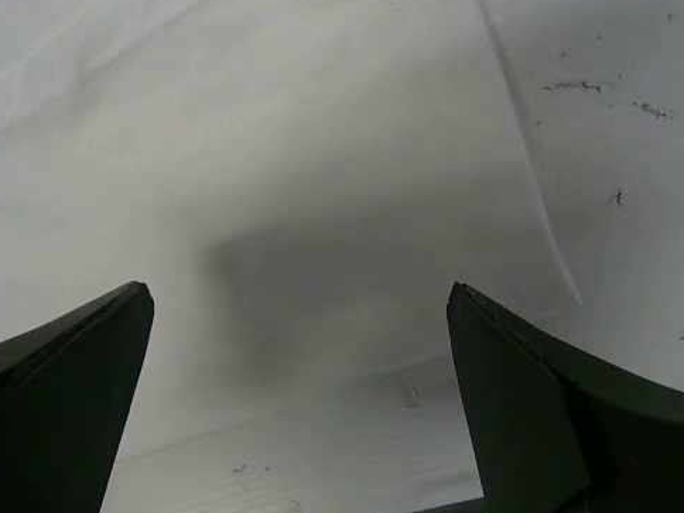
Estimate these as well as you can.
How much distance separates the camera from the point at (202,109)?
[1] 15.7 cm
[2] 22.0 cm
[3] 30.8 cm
[1]
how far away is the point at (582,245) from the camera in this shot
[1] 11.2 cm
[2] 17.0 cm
[2]
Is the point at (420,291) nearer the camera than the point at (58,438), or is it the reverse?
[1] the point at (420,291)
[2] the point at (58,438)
[2]
